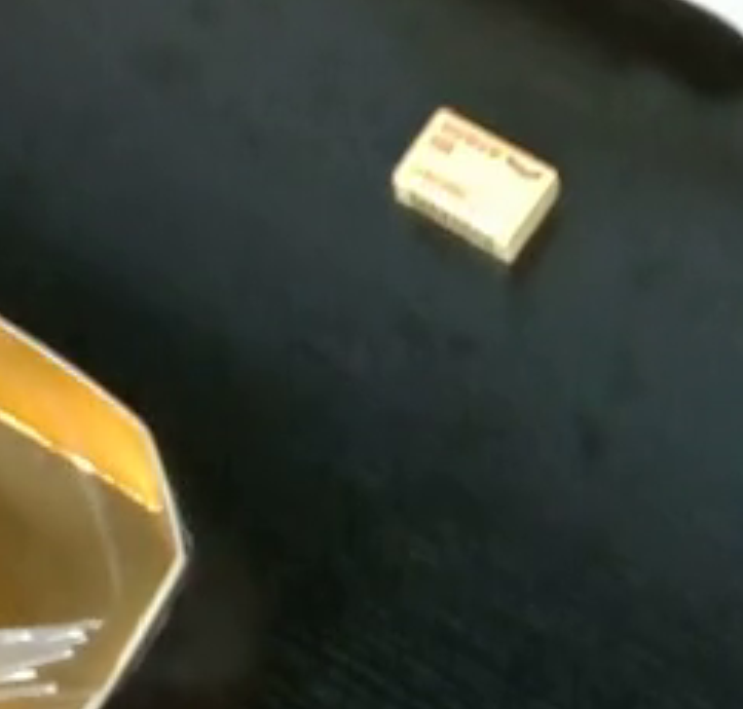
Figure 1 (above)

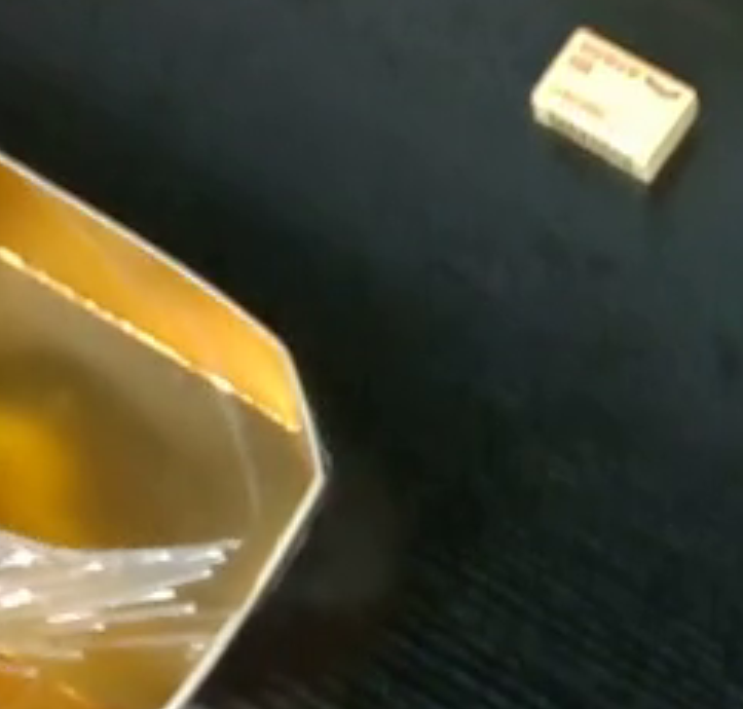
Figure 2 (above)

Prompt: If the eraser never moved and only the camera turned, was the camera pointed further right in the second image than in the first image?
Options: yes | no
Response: no

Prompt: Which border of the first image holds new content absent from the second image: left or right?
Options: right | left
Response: right

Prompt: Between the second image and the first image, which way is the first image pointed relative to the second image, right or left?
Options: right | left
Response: right

